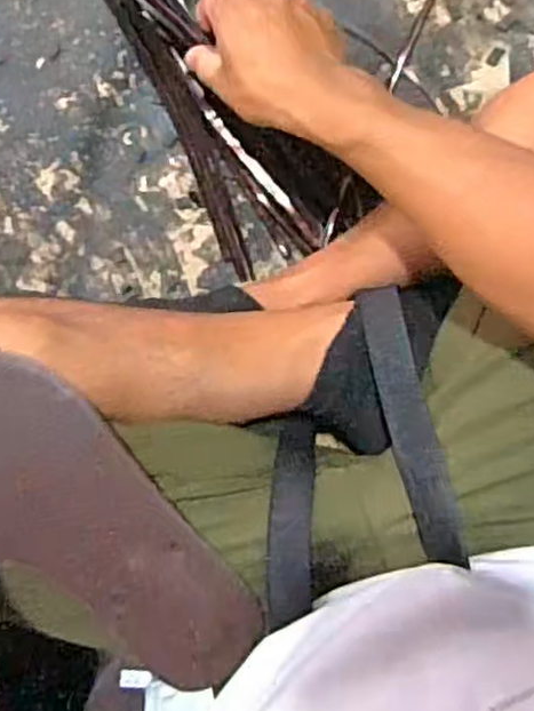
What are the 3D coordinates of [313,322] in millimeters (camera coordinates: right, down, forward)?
(27, -24, 485)

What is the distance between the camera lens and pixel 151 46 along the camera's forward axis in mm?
514

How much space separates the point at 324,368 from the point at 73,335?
0.161m

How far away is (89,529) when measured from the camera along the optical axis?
415 mm

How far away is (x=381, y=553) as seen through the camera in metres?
0.436

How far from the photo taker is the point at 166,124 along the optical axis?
21.35 inches

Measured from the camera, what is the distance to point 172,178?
554 millimetres

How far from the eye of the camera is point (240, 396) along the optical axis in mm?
463

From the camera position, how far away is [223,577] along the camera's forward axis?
433 mm

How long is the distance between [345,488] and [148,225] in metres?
0.253

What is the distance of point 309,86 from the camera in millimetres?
418

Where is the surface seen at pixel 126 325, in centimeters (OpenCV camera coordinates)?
(-9.0, -2.1, 45.2)

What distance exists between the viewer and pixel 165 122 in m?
0.542

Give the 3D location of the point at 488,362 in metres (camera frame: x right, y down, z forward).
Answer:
(0.122, 0.001, 0.434)
